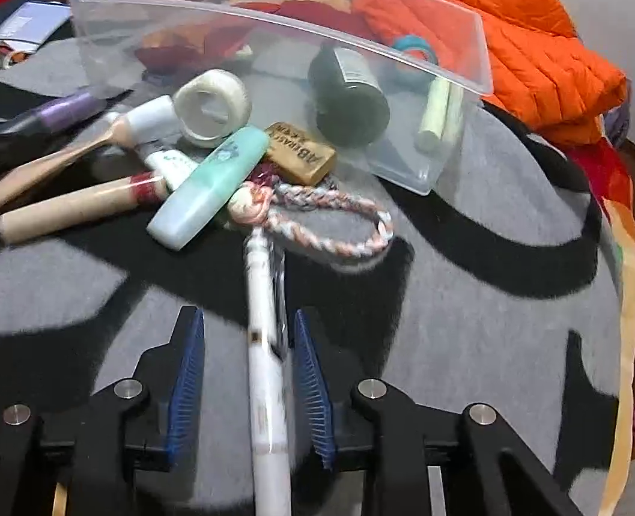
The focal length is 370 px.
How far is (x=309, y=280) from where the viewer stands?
0.505 ft

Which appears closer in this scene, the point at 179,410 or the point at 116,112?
the point at 179,410

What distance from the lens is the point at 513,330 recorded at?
0.524ft

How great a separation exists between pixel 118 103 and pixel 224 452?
0.221 m

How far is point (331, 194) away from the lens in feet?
0.582

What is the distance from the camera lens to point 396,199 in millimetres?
192

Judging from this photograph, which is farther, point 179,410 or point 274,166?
point 274,166

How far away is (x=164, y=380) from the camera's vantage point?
0.255 ft

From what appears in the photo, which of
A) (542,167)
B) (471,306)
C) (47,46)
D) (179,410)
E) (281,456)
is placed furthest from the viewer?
(47,46)

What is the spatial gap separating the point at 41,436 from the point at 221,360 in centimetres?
7.6

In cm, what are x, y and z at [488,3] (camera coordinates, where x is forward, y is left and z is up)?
(46.0, -30.8, 39.9)

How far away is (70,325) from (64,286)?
0.064ft

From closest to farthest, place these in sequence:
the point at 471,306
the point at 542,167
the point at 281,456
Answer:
the point at 281,456 < the point at 471,306 < the point at 542,167

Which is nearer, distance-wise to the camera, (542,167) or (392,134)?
(392,134)

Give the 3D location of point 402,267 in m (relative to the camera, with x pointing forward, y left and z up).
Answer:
(0.169, -0.040, -0.005)

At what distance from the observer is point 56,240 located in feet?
0.457

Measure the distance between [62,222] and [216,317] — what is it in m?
0.085

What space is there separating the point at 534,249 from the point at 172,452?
0.206 meters

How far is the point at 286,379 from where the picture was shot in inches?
4.91

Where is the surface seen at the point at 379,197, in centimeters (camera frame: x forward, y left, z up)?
(18.9, -3.3, 3.0)

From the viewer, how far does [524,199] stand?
0.211 meters

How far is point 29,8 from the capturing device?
0.575 m
